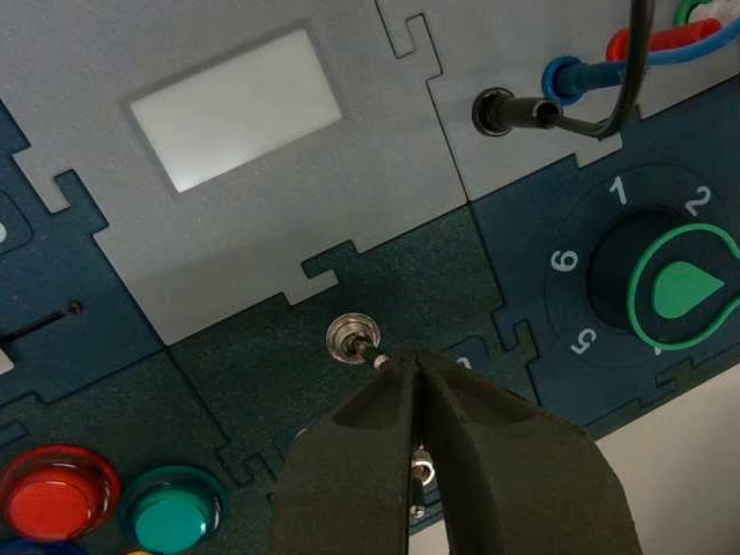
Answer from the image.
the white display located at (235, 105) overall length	4.9cm
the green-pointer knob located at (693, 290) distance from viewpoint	15.6cm
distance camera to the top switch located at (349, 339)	15.6cm
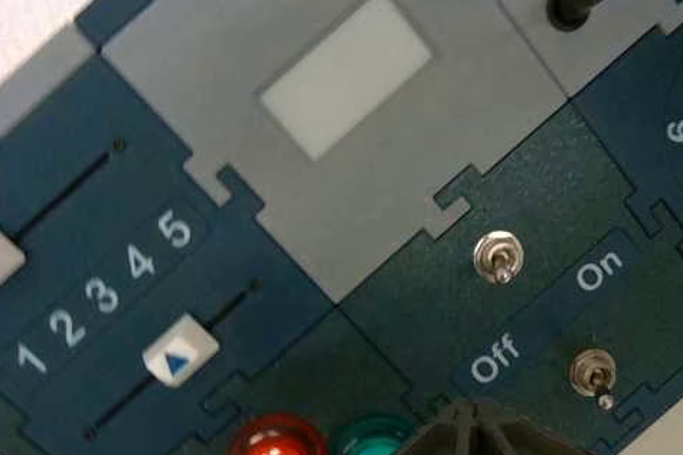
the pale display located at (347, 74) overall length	4.9cm
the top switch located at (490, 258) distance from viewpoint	20.2cm
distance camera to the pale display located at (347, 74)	18.7cm
